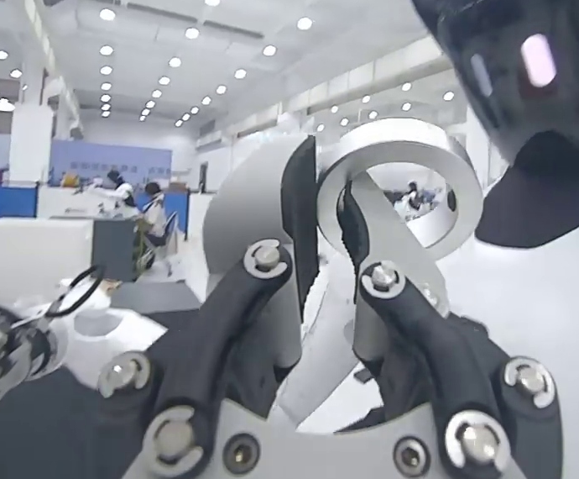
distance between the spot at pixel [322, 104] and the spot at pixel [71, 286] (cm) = 787.9
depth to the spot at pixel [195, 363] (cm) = 7.5
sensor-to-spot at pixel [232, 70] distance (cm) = 761.0
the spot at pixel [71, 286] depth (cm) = 49.9
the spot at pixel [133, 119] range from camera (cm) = 780.3
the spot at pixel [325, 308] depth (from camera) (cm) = 56.2
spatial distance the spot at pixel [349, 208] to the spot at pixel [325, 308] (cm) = 45.6
